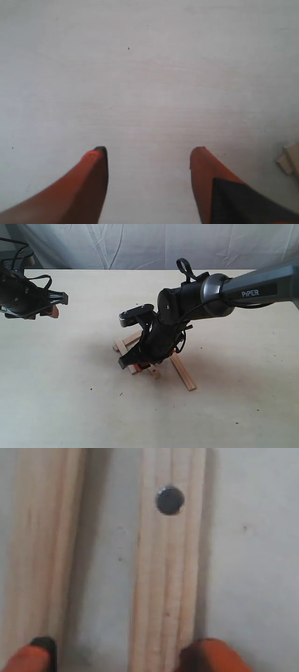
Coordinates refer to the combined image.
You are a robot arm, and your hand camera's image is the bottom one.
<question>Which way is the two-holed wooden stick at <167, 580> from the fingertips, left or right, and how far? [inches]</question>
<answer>0.4 inches right or so.</answer>
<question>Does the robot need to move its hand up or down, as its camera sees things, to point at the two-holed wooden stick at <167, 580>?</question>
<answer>Needs to go up.</answer>
